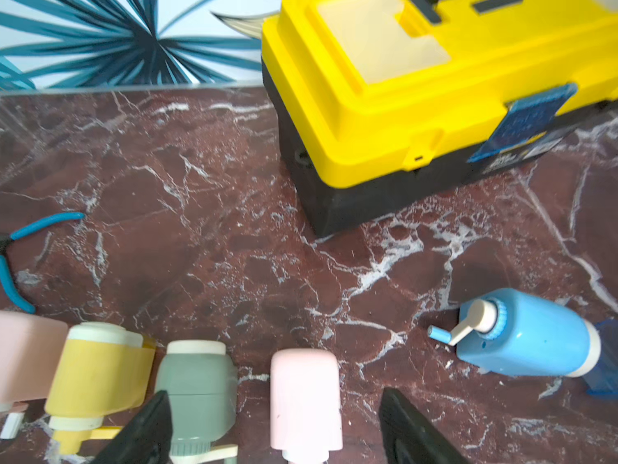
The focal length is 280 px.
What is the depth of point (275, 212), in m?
0.357
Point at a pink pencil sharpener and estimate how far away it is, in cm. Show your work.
Pixel: (305, 370)
Endpoints: (270, 417), (340, 415)
Apparent size = sqrt((340 - 270)^2 + (417 - 415)^2) = 70 px
Physical size: about 5.2 cm
Depth = focal length * physical size / apparent size = 280 * 5.2 / 70 = 20.8 cm
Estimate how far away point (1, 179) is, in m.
0.382
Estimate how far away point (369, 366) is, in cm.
28.6
